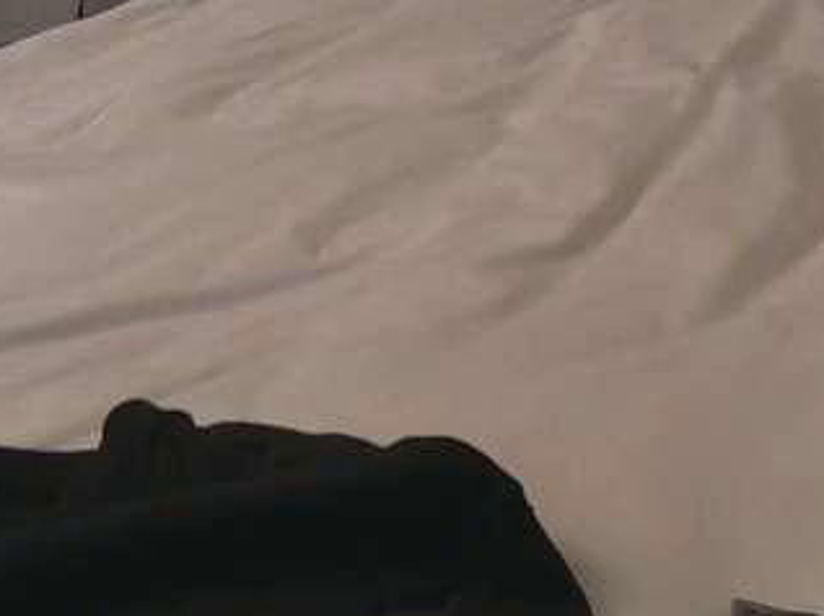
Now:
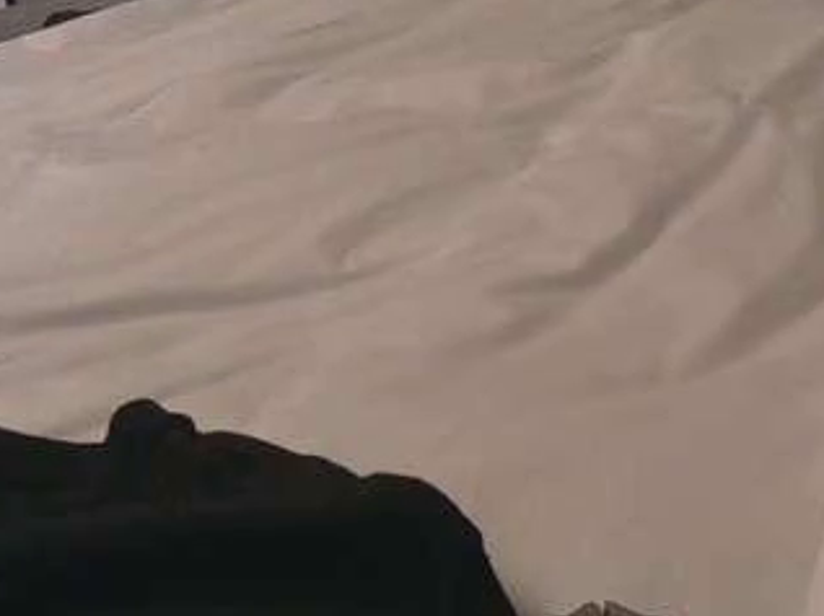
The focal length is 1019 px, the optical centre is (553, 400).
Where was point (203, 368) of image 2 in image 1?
[190, 368]
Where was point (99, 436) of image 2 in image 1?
[93, 441]
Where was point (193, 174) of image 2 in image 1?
[150, 184]
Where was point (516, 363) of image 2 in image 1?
[516, 333]
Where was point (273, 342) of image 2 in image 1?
[259, 338]
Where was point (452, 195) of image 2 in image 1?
[421, 182]
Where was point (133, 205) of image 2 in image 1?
[92, 218]
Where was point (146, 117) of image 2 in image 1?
[92, 135]
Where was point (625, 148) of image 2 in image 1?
[591, 123]
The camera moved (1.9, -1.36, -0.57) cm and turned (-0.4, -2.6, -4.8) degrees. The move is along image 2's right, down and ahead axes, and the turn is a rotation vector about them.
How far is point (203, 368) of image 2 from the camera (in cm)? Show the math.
Match in image 1: (190, 368)
Lens distortion: small
With the camera's turn undone = (190, 368) rotated by (0.4, 2.6, 4.8) degrees = (245, 334)
Parallax in x = 245 - 203 = 42 px
Pixels from centre = 245 - 553 = -308 px
Depth = (focal length * move right - pixels from centre * move ahead) / parallax = (1019 * 1.9 - (-308) * (-0.57)) / 42 = (1936.1 - 175.56) / 42 = 1760.54 / 42 = 41.9 cm
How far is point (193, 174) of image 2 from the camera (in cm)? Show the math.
Match in image 1: (150, 184)
Lens distortion: small
With the camera's turn undone = (150, 184) rotated by (0.4, 2.6, 4.8) degrees = (221, 150)
Parallax in x = 221 - 193 = 28 px
Pixels from centre = 221 - 553 = -332 px
Depth = (focal length * move right - pixels from centre * move ahead) / parallax = (1019 * 1.9 - (-332) * (-0.57)) / 28 = (1936.1 - 189.24) / 28 = 1746.86 / 28 = 62.4 cm
